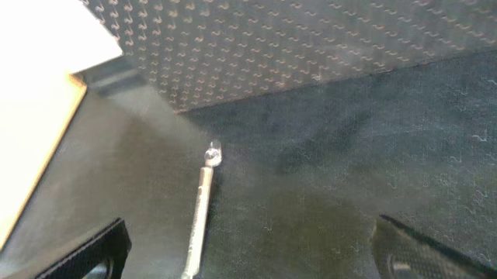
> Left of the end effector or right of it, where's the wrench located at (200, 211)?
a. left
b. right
a.
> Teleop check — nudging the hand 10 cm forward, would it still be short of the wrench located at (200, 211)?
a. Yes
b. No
a.
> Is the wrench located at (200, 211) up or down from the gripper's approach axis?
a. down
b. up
a.
